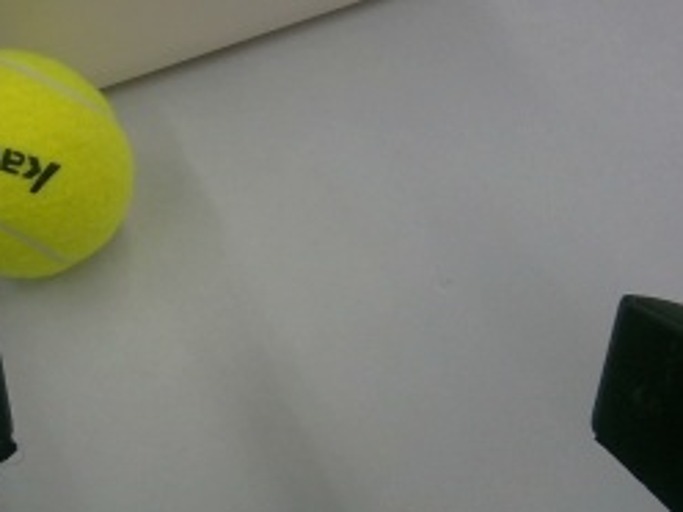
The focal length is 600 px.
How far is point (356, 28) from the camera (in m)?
0.269
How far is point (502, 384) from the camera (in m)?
0.199
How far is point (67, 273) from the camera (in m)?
0.208
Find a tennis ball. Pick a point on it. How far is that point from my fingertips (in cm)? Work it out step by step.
Where the fingertips would meet: pixel (305, 364), depth: about 11.2 cm
Tennis ball: pixel (12, 144), depth: about 15.6 cm
Forward = object depth - fingertip depth = 15.6 - 11.2 = 4.4 cm
Right of the fingertips: about -7.3 cm
Down from the fingertips: about -5.5 cm
Total distance = sqrt(forward^2 + right^2 + down^2) = sqrt(4.4^2 + (-7.3)^2 + (-5.5)^2) = 10.1 cm
